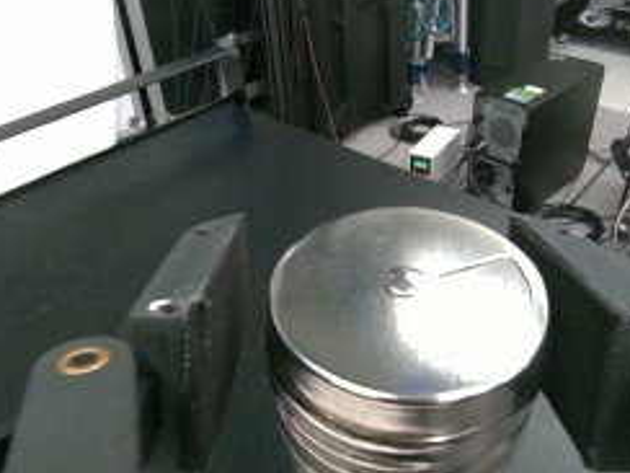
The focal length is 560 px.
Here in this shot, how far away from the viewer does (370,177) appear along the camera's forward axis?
0.843 ft

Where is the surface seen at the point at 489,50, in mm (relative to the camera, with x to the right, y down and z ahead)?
(697, -743, 2210)

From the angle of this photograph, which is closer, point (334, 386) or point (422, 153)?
point (334, 386)

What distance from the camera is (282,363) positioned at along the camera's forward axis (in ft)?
0.210

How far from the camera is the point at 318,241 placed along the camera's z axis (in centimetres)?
7.5

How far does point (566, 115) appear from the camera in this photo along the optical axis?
4.982 ft

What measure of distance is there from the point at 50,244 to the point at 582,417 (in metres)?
0.214

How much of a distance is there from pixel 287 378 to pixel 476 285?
25 millimetres

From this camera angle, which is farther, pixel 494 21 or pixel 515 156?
pixel 494 21

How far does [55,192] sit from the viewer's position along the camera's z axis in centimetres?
26.4

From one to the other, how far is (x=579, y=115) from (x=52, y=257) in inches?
64.62

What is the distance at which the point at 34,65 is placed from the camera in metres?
1.528

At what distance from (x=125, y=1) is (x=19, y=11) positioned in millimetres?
321

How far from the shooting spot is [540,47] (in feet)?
7.390

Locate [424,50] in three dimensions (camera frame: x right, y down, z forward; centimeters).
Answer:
(42.8, -72.3, 215.9)

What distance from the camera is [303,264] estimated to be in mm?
71
